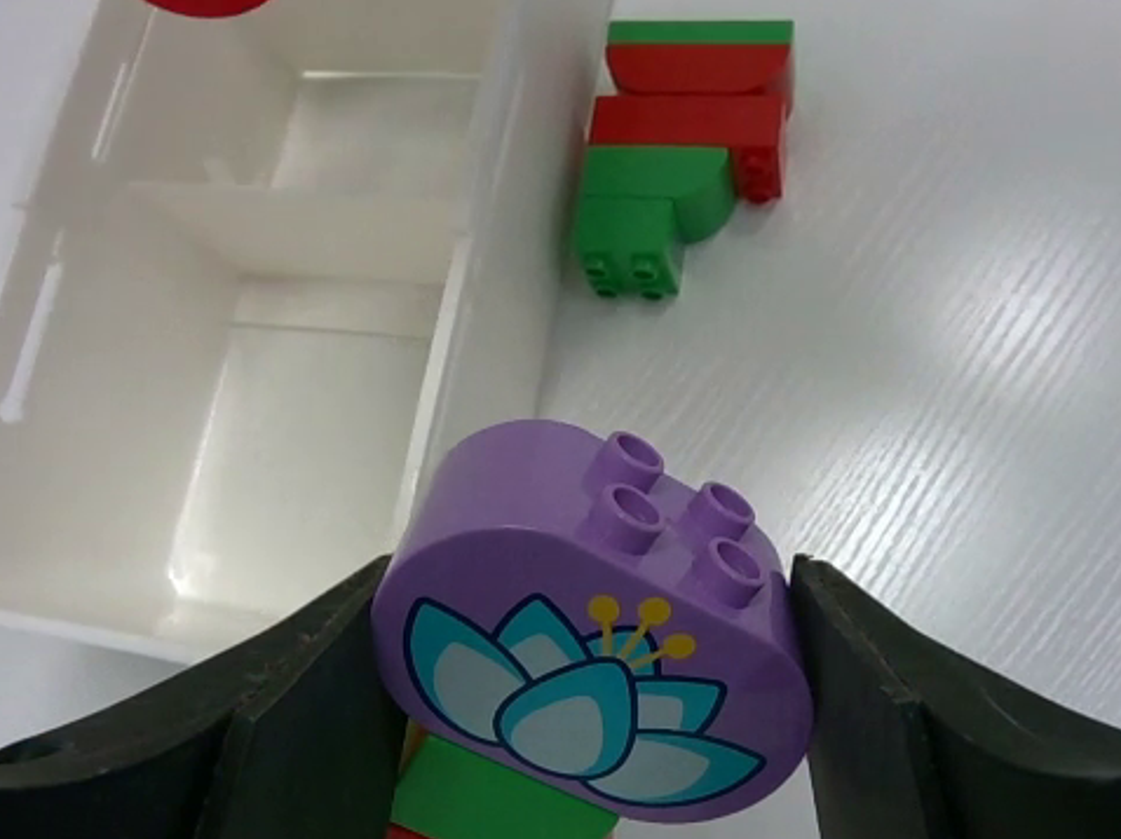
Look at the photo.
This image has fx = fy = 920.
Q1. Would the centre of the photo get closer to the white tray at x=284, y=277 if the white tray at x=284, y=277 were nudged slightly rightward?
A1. Yes

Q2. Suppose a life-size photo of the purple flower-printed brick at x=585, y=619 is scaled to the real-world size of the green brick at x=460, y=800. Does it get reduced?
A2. Yes

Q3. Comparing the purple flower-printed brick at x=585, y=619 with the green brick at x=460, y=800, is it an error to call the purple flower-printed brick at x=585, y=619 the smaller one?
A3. Yes

